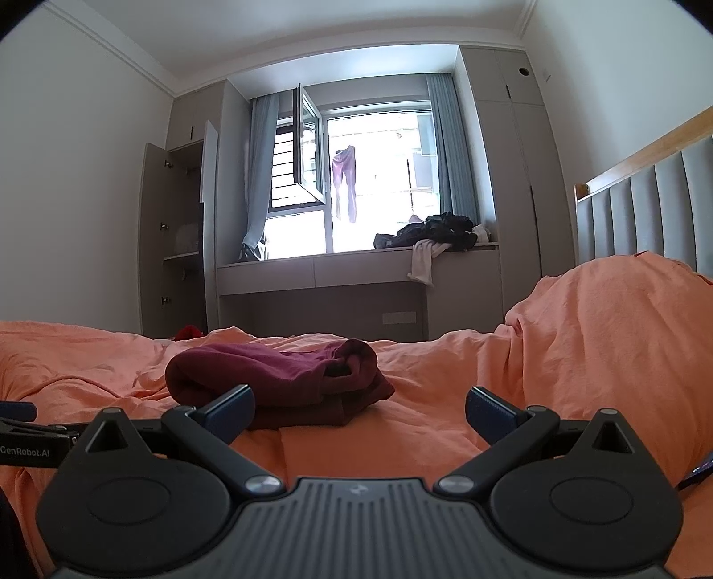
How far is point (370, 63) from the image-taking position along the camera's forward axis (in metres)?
2.111

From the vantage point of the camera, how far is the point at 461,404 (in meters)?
0.404

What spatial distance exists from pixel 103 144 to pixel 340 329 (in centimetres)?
226.5

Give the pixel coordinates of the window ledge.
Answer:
[357,267]

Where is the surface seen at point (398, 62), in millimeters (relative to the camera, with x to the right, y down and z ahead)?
(302, -2014, 2098)

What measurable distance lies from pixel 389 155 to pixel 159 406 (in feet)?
9.353

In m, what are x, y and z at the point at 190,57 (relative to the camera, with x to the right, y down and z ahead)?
(-1.397, -2.085, 1.831)

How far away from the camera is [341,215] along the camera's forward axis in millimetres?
2758

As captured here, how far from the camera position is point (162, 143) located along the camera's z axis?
6.801 ft

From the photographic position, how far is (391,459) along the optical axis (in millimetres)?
271

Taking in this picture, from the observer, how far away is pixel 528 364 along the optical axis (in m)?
0.427

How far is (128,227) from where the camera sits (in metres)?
1.819

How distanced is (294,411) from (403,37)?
268.0cm

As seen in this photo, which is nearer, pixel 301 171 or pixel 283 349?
pixel 283 349

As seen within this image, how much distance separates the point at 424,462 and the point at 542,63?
262.5cm

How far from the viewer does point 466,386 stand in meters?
0.435

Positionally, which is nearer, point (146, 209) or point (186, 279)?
point (146, 209)
